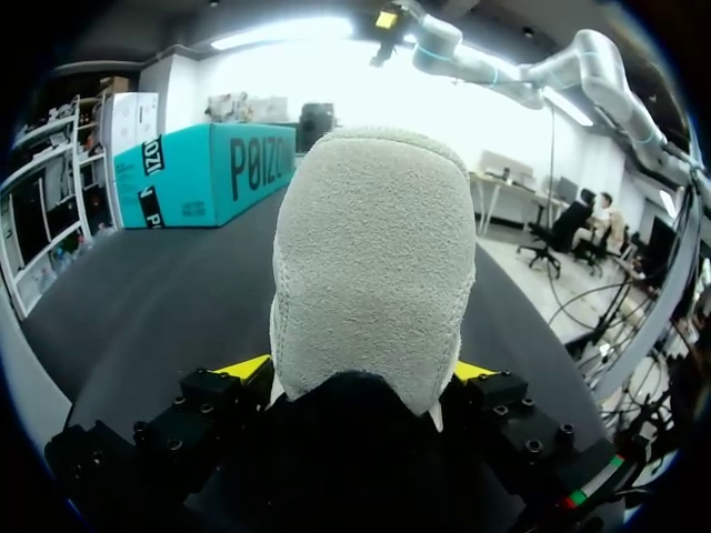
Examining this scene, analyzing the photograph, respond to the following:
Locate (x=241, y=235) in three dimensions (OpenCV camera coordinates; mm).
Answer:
(-154, -50, 284)

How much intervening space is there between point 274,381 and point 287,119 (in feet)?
9.916

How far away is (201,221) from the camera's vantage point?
0.961 ft

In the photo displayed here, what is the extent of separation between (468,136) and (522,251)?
1717 millimetres

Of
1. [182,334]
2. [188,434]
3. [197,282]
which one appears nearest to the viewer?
[188,434]

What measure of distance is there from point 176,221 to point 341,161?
1.230ft

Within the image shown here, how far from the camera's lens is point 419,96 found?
7.591ft

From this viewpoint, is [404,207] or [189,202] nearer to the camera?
[404,207]

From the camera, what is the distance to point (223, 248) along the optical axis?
0.822 feet

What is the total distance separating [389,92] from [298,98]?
1.154 m

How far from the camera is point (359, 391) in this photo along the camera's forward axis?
0.063m

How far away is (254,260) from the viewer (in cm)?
23.1

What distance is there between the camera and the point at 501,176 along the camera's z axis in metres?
2.633

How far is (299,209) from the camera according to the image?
6.3 centimetres

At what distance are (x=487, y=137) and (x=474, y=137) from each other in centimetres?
21.4

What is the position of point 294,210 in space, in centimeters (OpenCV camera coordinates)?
(-1.8, -1.8, 6.4)

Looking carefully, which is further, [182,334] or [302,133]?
[302,133]

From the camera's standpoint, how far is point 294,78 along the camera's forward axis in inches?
84.86

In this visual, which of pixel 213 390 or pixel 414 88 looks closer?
pixel 213 390

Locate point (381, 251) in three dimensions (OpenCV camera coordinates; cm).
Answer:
(0.6, -0.6, 6.1)

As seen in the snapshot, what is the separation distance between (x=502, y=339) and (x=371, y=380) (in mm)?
152

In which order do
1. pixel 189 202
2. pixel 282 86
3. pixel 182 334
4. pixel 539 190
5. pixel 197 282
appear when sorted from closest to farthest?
pixel 182 334 < pixel 197 282 < pixel 189 202 < pixel 282 86 < pixel 539 190

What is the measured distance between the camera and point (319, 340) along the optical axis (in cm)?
6.7
